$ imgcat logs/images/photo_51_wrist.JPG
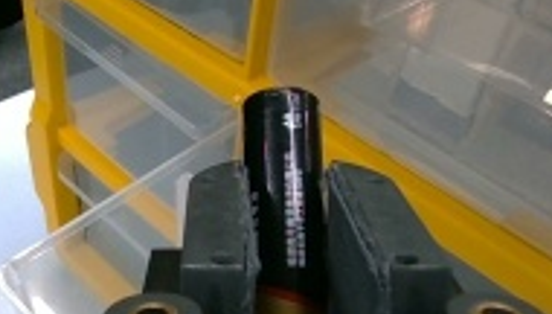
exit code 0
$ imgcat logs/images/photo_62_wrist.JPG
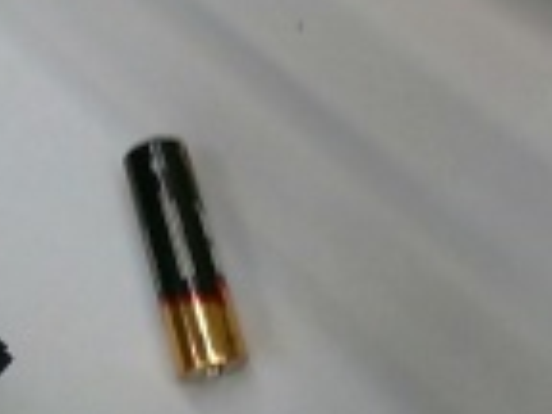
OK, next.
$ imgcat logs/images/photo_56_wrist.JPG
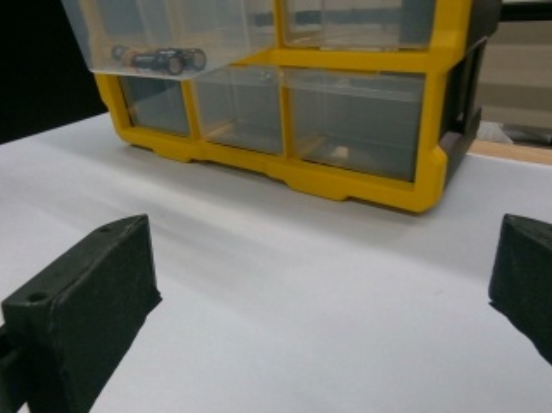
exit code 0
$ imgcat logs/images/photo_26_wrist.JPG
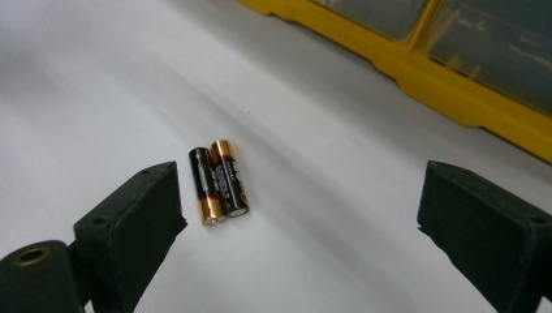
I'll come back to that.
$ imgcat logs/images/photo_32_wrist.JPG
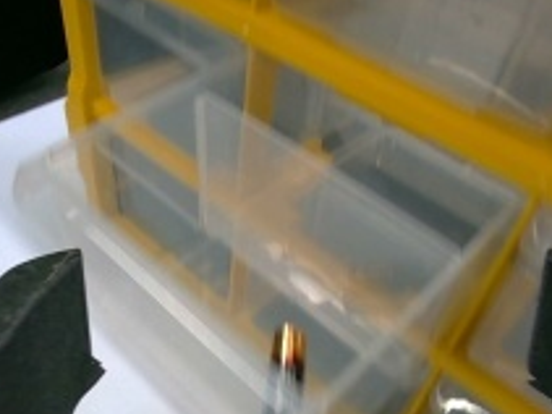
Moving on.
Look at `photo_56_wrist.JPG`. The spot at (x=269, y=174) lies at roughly 13.8 inches from the camera.
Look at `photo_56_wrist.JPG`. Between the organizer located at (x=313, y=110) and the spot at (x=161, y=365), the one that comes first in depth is the spot at (x=161, y=365).
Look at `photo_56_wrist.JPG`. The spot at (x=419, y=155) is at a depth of 10.2 inches.
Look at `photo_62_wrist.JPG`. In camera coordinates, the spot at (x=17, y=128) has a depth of 7.4 inches.
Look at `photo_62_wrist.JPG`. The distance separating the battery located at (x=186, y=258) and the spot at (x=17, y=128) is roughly 2.2 inches.
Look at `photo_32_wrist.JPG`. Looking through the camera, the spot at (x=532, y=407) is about 8.4 inches away.
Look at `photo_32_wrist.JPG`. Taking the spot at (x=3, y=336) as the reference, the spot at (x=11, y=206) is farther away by 14.4 inches.
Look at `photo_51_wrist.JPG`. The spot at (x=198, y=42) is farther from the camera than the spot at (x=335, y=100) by 1.2 inches.
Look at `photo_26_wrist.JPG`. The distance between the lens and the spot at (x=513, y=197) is 2.8 inches.
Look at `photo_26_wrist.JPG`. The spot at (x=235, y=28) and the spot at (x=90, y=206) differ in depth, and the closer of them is the spot at (x=90, y=206).
